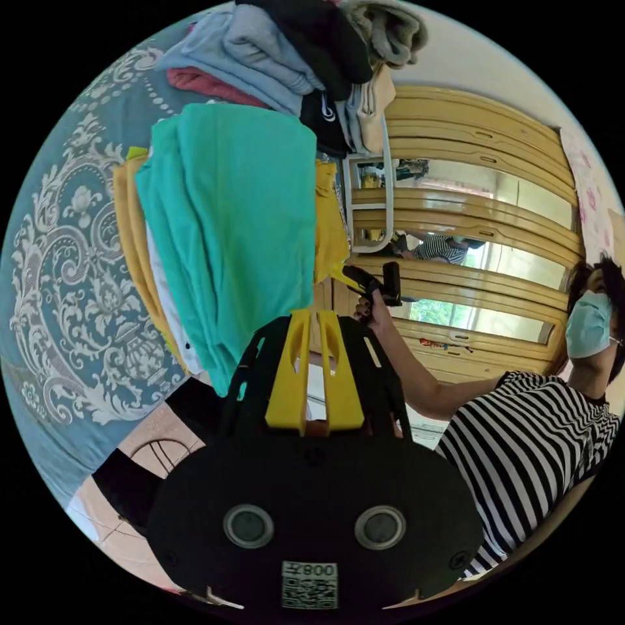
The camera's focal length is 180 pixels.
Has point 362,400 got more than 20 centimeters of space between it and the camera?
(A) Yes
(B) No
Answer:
B
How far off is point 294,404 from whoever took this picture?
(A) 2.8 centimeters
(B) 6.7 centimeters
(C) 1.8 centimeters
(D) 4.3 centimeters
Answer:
B
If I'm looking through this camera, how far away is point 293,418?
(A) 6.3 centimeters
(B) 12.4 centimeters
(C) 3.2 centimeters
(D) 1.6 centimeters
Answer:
A
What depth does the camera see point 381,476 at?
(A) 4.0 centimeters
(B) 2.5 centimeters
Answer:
A
